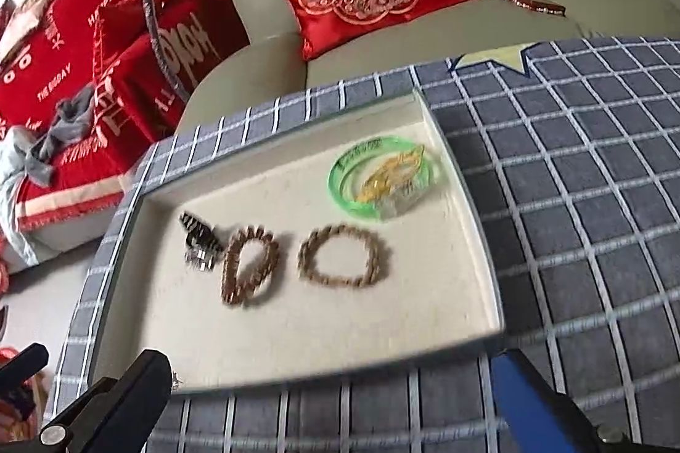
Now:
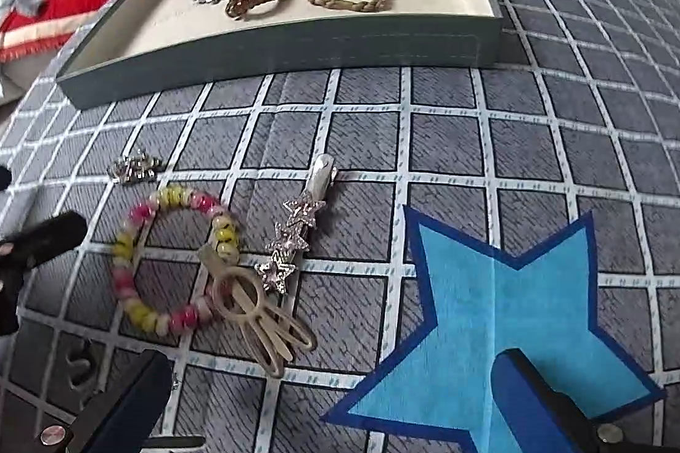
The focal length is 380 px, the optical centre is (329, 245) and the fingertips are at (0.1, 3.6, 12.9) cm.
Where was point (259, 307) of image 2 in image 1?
out of view
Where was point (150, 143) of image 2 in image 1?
out of view
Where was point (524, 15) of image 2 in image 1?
[533, 226]
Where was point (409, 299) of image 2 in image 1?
out of view
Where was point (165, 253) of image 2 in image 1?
out of view
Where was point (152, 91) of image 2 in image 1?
[182, 400]
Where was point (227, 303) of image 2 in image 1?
out of view
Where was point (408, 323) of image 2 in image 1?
out of view
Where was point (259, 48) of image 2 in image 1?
[270, 384]
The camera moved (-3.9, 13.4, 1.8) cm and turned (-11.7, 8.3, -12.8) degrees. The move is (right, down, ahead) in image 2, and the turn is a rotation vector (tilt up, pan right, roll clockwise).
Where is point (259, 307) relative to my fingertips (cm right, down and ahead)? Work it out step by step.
In image 1: out of view, so can't triangulate
Depth by eye ≈ 13.6 cm
Right of the camera = (x - centre x) × depth / focal length = (259 - 329) × 13.6 / 380 = -2.5 cm
Down from the camera = (y - centre y) × depth / focal length = (307 - 245) × 13.6 / 380 = 2.2 cm
Offset = (right, down, depth) - fingertips = (-2.5, 2.2, 13.6) - (0.1, 3.6, 12.9) = (-2.6, -1.4, 0.7) cm
Would closing now pinch that exact spot? maybe
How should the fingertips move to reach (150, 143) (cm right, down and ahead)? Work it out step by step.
In image 1: out of view, so can't triangulate
Depth by eye ≈ 19.5 cm
Right of the camera ≈ -10.3 cm
Down from the camera ≈ -5.8 cm
Offset = (right, down, depth) - fingertips = (-10.3, -5.8, 19.5) - (0.1, 3.6, 12.9) = (-10.4, -9.4, 6.6) cm
Would closing now pinch that exact spot? no
